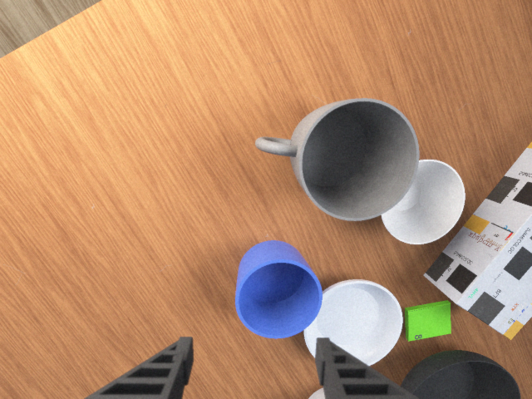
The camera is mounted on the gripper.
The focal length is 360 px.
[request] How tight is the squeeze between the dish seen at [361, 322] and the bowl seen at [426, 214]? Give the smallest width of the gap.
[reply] Approximately 6.2 centimeters.
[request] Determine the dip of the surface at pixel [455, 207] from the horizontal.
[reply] Approximately 66 degrees.
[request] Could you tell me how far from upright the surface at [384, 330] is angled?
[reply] Approximately 50 degrees.
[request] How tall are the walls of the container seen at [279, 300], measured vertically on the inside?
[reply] Approximately 5.5 centimeters.
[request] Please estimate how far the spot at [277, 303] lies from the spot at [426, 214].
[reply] Approximately 18.5 centimeters.
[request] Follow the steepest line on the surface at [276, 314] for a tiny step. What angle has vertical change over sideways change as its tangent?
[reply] Approximately 86 degrees.
